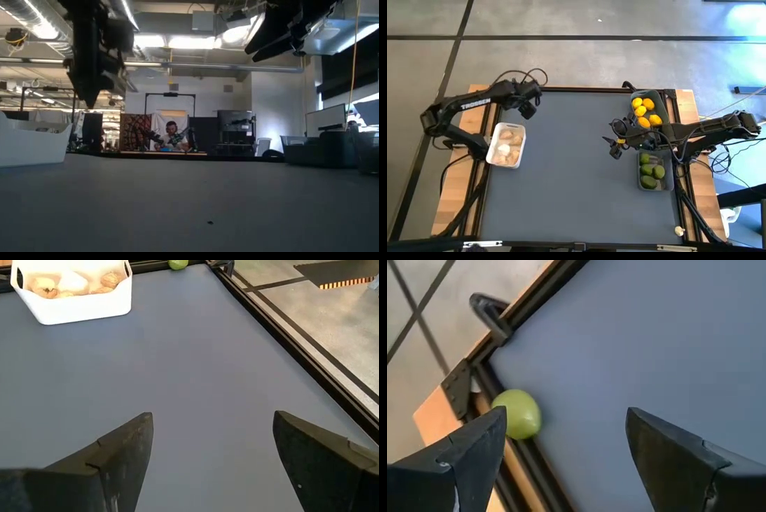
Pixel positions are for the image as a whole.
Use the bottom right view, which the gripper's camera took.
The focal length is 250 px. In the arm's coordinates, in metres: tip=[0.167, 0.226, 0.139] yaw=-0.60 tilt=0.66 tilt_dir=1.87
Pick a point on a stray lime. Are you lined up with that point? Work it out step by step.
Stray lime: at (517, 414)
Where the gripper would land if lowered vertically: (635, 402)
Offset right in the picture ≈ -0.107 m
Offset up in the picture ≈ -0.012 m
Picture right, in the arm's axes = (cos(yaw), sin(yaw)) = (cos(-0.60), sin(-0.60)) = (0.825, -0.565)
Picture up, in the arm's axes = (-sin(yaw), cos(yaw)) = (0.565, 0.825)
Move = offset right × picture right + offset up × picture up = -0.107 × (0.825, -0.565) + (-0.012) × (0.565, 0.825) = (-0.095, 0.051) m
New position = tip + move = (0.167, 0.226) + (-0.095, 0.051) = (0.072, 0.277) m
Distance to move = √((-0.095)² + 0.051²) = 0.108 m
Lined up (within 0.02 m)? 0.108 ≥ 0.02, so no
